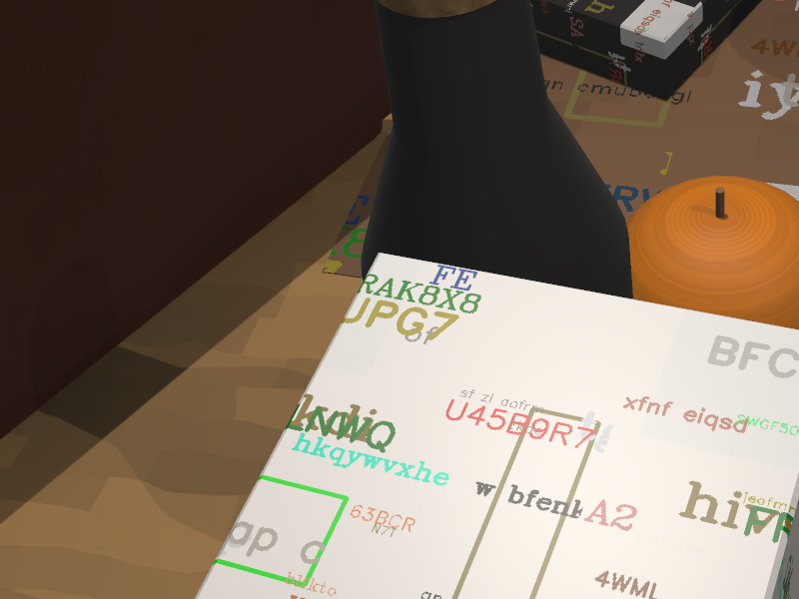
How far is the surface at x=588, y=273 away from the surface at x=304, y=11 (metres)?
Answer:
About 0.197 m
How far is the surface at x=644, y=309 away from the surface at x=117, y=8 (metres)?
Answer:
About 0.232 m
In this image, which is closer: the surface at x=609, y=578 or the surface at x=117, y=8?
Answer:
The surface at x=609, y=578
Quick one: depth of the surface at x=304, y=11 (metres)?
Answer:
About 0.480 m
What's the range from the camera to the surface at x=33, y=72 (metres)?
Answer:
About 0.398 m
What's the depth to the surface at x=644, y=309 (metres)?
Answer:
About 0.221 m
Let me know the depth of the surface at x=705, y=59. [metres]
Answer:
About 0.574 m
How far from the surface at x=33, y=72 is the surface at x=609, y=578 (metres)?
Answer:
About 0.258 m
